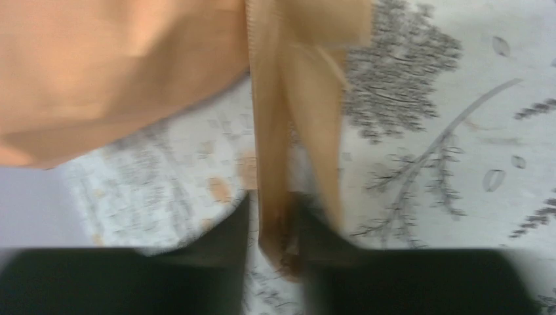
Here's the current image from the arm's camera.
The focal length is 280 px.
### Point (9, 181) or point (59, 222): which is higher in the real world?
Point (9, 181) is higher.

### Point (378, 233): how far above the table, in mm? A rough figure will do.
Its height is 0 mm.

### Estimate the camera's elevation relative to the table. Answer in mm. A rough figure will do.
The camera is at 113 mm.

